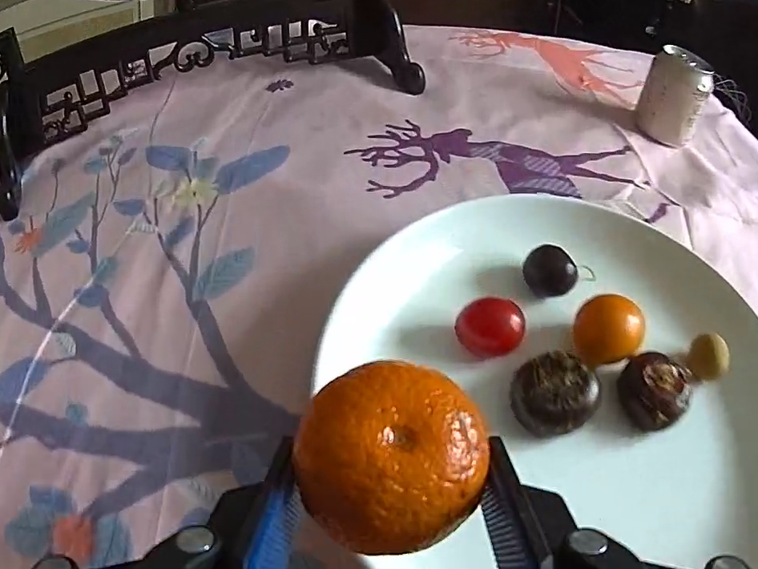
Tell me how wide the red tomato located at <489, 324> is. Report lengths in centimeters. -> 3.4 centimeters
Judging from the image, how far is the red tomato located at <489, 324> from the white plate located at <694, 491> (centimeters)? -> 13.5 centimeters
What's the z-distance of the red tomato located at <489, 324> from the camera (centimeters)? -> 22.3 centimeters
